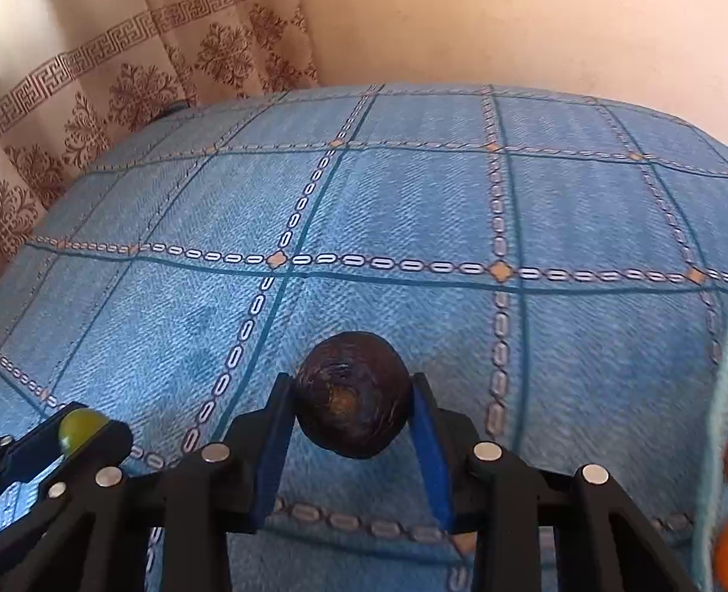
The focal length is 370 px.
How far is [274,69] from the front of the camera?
84.8 centimetres

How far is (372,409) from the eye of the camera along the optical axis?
106 millimetres

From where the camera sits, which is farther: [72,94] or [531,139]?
[72,94]

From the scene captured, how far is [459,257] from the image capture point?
19.1 cm

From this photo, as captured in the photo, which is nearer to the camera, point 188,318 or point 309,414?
point 309,414

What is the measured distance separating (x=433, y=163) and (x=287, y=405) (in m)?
0.208

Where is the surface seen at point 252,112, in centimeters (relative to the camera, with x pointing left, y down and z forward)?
(12.7, -21.2, 37.1)

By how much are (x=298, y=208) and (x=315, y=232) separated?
0.029 meters

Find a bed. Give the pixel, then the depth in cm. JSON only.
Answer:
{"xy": [412, 213], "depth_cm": 21.8}

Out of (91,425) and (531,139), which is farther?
(531,139)

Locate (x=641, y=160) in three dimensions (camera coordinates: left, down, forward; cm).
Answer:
(-22.9, -10.9, 22.0)

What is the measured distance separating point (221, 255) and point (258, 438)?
6.57 inches

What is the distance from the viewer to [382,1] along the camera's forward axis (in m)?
0.716

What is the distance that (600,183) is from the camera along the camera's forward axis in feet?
0.690

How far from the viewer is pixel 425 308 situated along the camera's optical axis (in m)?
0.176

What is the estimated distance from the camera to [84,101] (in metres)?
0.350

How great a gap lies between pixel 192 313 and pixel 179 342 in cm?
2.0

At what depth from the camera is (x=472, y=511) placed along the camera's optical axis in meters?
0.062
